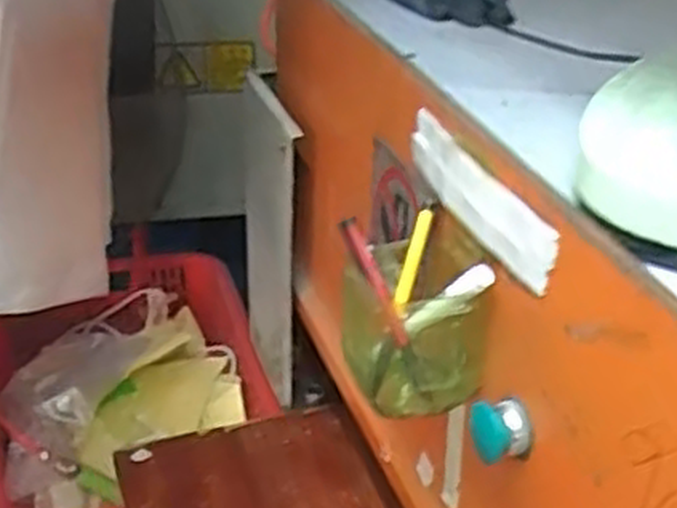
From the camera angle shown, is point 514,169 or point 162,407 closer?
point 514,169

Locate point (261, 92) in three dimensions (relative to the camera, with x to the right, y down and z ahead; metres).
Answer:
(-0.072, -0.155, 0.946)

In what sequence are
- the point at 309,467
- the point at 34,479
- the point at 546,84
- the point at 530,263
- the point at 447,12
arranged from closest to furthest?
the point at 530,263 → the point at 546,84 → the point at 447,12 → the point at 309,467 → the point at 34,479

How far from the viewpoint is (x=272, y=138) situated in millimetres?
912

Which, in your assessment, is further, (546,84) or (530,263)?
(546,84)

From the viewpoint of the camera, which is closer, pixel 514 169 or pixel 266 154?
pixel 514 169

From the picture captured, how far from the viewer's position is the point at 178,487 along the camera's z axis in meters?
0.917

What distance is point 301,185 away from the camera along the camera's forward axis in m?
0.933

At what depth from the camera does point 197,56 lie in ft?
4.729

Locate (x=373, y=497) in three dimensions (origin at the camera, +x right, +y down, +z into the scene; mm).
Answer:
(34, 230, 892)

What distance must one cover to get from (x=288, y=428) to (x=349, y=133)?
331 mm

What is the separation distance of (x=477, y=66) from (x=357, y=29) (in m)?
0.109

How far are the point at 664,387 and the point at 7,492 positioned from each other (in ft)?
3.090

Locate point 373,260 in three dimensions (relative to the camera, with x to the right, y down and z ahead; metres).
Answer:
(0.024, 0.005, 0.630)

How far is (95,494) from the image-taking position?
114.0 cm

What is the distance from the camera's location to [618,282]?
451mm

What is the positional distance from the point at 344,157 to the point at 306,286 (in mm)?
171

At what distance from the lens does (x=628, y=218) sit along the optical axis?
0.466m

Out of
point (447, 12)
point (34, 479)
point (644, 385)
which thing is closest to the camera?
point (644, 385)

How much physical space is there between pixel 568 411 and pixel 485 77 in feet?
0.910

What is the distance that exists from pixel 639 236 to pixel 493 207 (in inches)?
4.20

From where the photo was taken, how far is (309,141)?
0.889m

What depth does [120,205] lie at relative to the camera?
1425 millimetres
